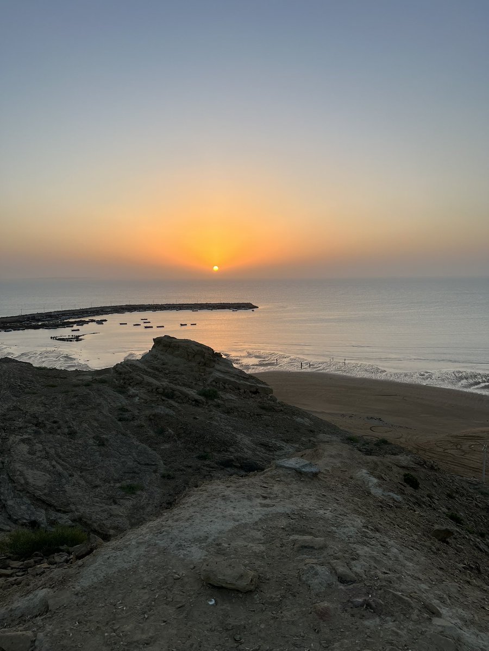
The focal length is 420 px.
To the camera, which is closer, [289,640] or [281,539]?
[289,640]

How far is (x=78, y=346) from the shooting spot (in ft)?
238

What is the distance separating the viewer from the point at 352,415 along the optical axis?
116 ft

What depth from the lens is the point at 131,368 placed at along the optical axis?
88.7 ft

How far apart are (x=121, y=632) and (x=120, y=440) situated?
12388 mm

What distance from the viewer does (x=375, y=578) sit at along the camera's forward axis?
311 inches

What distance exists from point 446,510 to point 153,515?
32.7 ft

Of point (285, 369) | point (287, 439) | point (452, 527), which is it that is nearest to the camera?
point (452, 527)

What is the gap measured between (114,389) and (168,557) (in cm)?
1639

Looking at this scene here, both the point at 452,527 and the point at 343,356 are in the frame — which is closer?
the point at 452,527

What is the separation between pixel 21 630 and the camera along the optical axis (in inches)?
263

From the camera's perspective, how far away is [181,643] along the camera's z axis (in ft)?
20.8

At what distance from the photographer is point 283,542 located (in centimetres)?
916

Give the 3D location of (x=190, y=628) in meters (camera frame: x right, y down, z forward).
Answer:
(-0.86, 4.80, 6.62)

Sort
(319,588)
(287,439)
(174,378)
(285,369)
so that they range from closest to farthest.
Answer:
(319,588), (287,439), (174,378), (285,369)

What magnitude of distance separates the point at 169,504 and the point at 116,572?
609 cm

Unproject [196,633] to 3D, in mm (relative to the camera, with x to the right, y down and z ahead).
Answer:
(-750, 4812, 6527)

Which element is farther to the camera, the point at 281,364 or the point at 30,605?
the point at 281,364

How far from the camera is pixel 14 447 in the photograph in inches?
651

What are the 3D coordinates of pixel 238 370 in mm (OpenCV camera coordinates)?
(-403, 3168, 29562)

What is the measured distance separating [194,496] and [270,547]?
3877 millimetres

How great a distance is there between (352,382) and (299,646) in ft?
141

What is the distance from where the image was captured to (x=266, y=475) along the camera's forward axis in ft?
45.8
